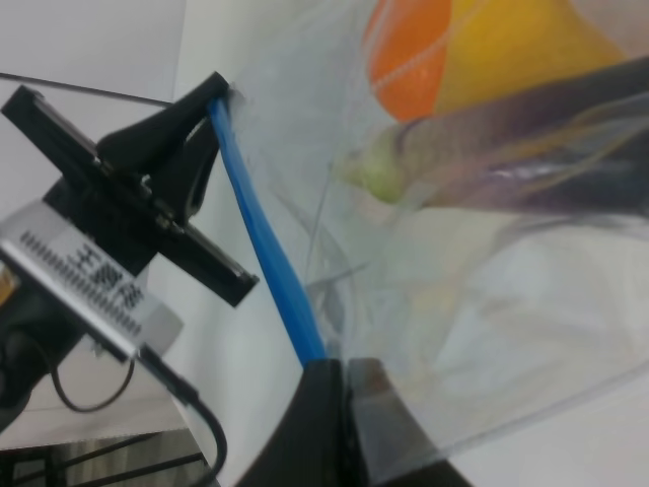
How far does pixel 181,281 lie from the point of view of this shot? 77.0 cm
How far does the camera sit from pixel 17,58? 74.7 cm
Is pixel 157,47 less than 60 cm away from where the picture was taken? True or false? False
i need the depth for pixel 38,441 153.8 cm
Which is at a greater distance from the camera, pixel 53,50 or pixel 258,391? Pixel 53,50
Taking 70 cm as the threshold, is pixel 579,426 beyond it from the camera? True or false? False
